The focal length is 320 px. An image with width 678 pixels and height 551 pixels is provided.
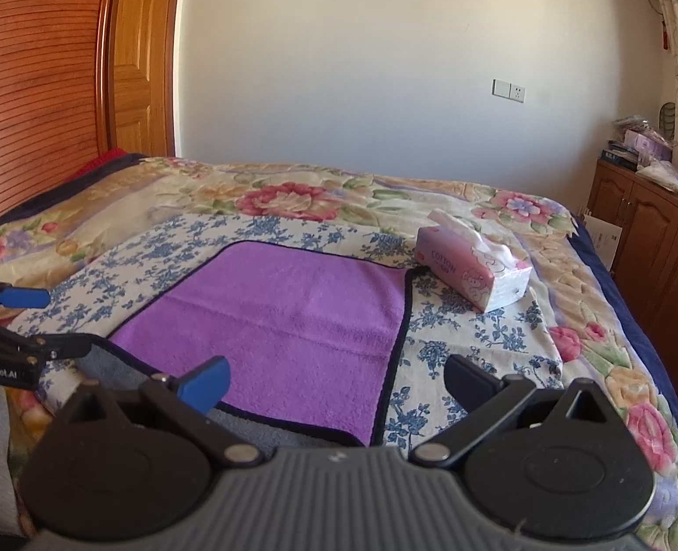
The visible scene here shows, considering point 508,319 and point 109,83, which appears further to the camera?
point 109,83

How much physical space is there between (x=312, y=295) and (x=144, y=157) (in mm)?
978

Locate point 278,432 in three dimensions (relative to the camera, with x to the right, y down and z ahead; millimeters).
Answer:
(-42, 107, 201)

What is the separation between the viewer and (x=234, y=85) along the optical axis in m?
1.551

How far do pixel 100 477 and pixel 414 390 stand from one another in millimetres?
261

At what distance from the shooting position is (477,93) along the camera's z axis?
1.297 m

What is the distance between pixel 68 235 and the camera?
52.4 cm

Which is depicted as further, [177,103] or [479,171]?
[177,103]

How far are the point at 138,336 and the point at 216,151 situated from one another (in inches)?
70.60

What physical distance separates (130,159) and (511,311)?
115.5 cm

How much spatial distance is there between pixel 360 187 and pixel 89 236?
686mm

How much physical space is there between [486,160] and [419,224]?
1.089 meters

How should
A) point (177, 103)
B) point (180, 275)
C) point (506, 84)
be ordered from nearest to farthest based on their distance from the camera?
point (180, 275)
point (506, 84)
point (177, 103)

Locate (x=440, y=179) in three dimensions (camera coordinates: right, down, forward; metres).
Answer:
(0.523, -0.496, 1.558)

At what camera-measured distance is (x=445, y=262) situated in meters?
0.417

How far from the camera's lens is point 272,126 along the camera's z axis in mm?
1636

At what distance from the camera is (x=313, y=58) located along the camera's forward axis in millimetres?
1401

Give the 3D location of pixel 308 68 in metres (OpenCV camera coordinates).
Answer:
(-0.156, -1.078, 1.431)

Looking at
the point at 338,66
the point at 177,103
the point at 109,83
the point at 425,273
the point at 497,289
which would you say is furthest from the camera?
the point at 177,103

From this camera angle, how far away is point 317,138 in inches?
63.59

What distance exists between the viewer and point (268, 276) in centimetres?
40.9

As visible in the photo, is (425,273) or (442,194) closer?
(425,273)

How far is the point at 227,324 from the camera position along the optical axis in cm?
32.0
